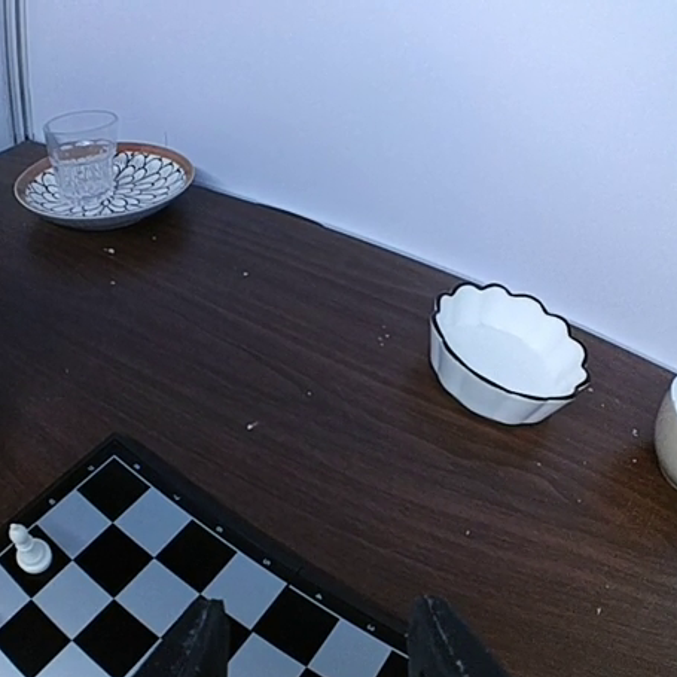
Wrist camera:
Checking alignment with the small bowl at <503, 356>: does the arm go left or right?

Right.

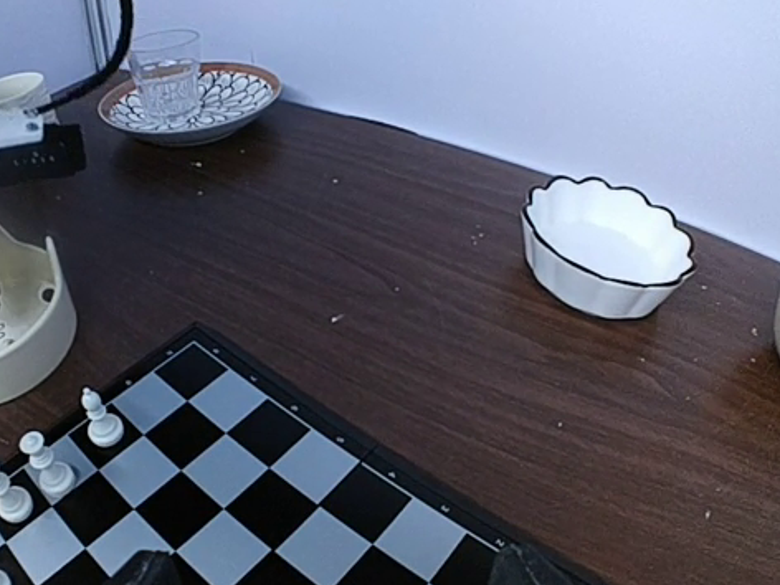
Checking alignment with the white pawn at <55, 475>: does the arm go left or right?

Left.

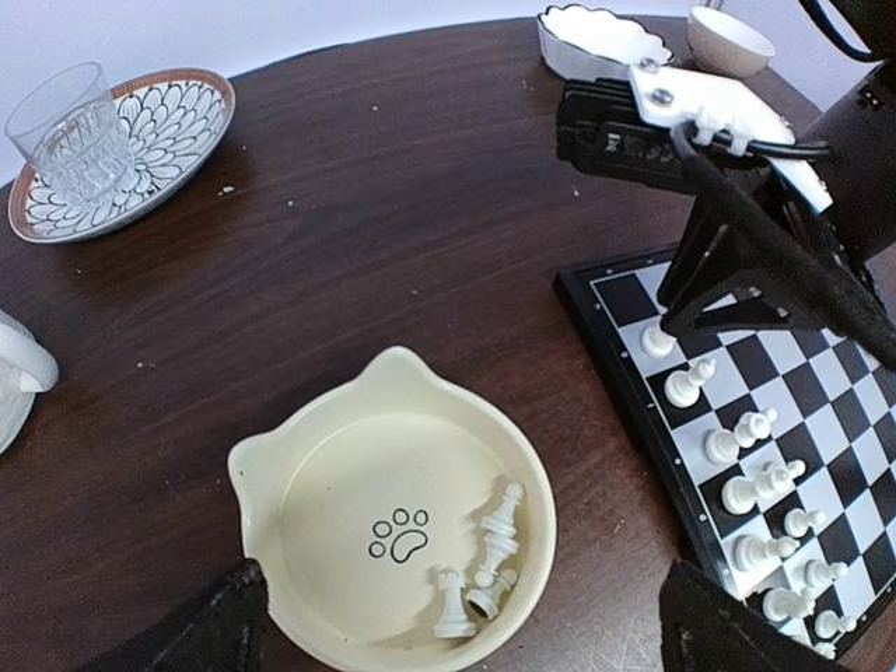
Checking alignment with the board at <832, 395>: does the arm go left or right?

Right.

